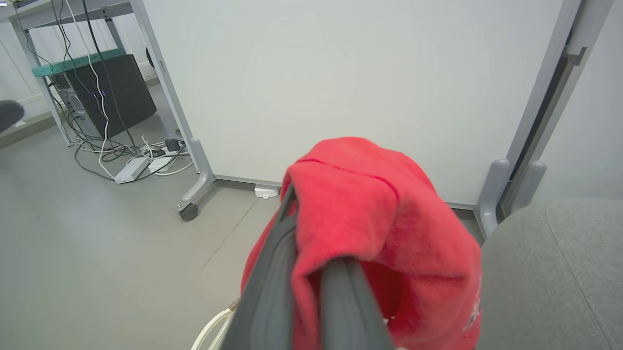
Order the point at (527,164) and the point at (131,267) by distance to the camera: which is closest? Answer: The point at (527,164).
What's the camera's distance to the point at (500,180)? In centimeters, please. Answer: 61.6 cm.
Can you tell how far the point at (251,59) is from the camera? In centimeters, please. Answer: 63.2 cm.
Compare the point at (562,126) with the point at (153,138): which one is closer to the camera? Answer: The point at (562,126).
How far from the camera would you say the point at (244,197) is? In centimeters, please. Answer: 94.0 cm.
